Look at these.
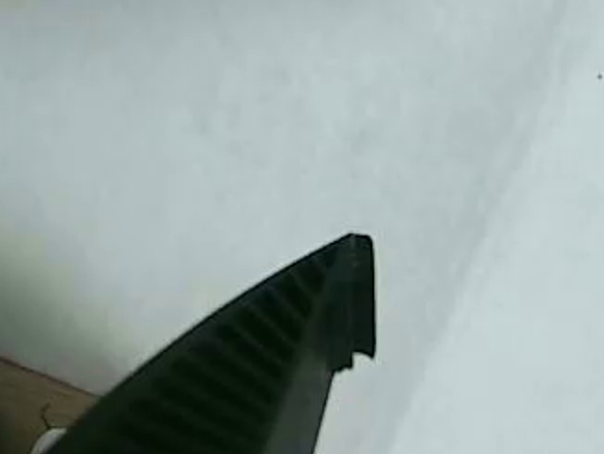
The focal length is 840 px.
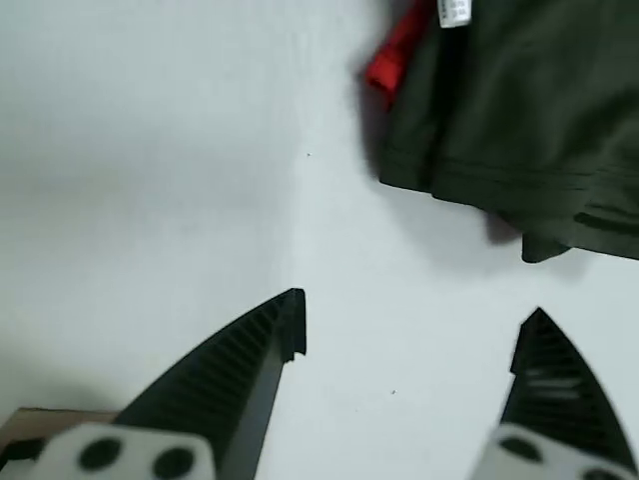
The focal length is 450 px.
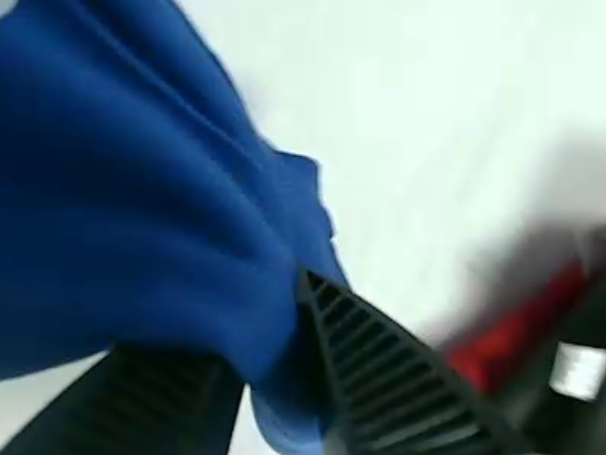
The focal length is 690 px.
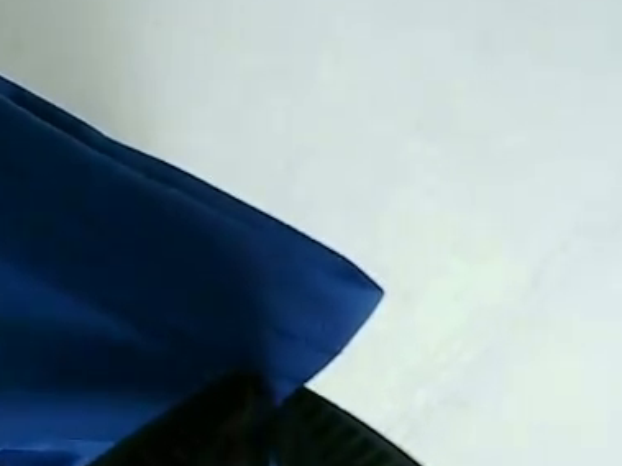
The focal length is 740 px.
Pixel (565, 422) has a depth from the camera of 34 cm.
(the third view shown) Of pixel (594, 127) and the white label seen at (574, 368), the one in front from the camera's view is the white label seen at (574, 368).
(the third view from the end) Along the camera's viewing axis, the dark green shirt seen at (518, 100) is 18 cm out.
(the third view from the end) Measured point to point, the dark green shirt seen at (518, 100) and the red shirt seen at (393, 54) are 6 cm apart.
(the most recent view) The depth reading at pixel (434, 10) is 31 cm.
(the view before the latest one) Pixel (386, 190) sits 22 cm from the camera.
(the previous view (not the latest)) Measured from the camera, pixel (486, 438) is 9 cm away.
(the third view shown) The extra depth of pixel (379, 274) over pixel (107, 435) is 14 cm.
